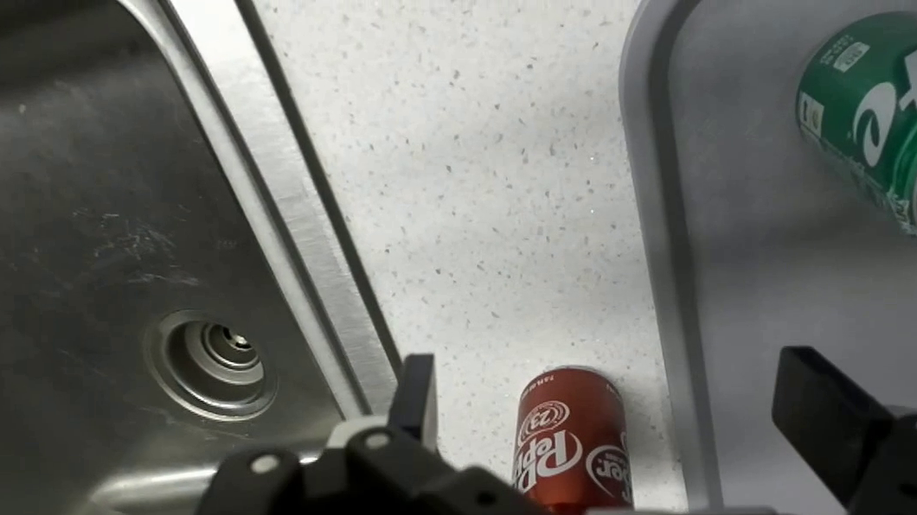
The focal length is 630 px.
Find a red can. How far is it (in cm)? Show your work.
Pixel: (572, 431)
Edges: (514, 448), (625, 436)
Size in the image = sqrt((625 - 514)^2 + (448 - 436)^2) = 112 px
Physical size ≈ 5.3 cm
Distance = focal length * physical size / size in the image = 630 * 5.3 / 112 = 29.8 cm
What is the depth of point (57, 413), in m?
0.573
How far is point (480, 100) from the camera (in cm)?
27.2
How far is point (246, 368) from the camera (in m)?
0.576
